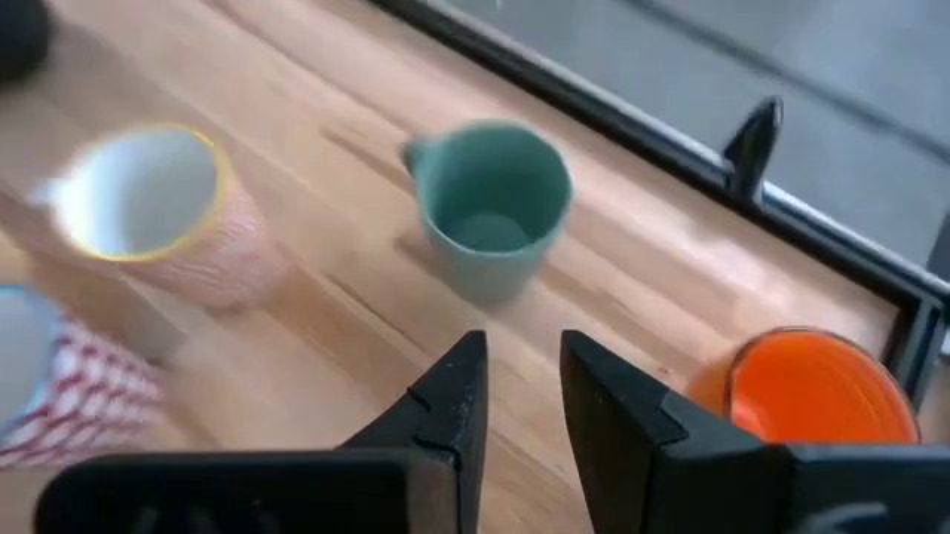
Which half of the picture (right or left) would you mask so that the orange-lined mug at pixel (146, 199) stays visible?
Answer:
Right
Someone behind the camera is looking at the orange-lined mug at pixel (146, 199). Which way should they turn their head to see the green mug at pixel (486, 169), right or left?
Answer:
Right
